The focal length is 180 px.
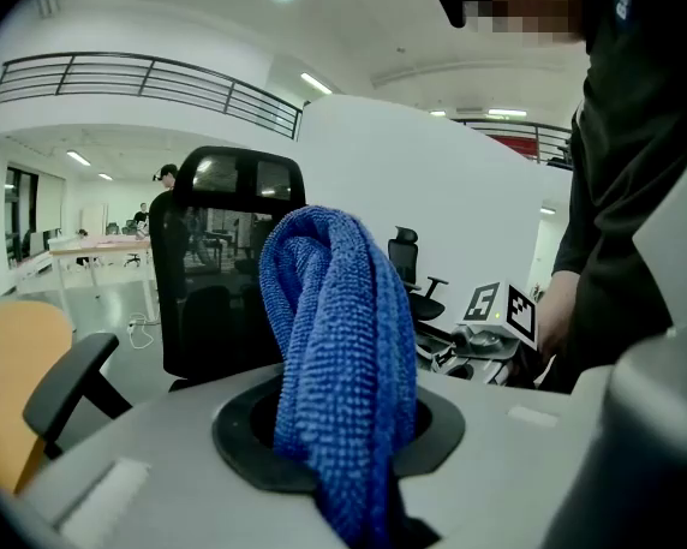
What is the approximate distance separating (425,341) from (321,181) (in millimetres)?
2784

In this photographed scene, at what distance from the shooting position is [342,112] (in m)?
2.414

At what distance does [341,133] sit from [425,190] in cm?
172.5

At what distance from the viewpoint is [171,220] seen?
34.3 cm

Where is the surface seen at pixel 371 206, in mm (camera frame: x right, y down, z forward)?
(384, -920, 2335)

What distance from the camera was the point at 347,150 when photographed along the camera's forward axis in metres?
2.457

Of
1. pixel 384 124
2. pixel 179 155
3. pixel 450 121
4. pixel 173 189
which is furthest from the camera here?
pixel 179 155

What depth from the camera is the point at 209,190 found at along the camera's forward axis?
0.378 metres

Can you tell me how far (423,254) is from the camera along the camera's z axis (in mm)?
2005

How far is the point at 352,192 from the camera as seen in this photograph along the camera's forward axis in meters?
2.493

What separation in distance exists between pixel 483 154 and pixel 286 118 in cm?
378.9

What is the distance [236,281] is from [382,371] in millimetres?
498

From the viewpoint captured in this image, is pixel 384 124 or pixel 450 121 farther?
pixel 384 124

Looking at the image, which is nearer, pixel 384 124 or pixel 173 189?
pixel 173 189

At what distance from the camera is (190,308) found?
1.269ft

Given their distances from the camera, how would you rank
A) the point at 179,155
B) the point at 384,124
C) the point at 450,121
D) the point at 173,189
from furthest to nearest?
the point at 179,155 → the point at 384,124 → the point at 450,121 → the point at 173,189

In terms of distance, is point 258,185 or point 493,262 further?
point 493,262

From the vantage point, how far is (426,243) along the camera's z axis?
6.457ft

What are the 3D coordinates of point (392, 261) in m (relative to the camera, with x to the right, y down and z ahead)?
(0.488, -0.132, 1.784)

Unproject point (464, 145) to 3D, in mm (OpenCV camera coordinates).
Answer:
(1353, -1409, 1546)

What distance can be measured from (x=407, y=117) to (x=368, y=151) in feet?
2.361

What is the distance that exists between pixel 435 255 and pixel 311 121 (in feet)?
10.905

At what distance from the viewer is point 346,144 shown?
245.3 centimetres
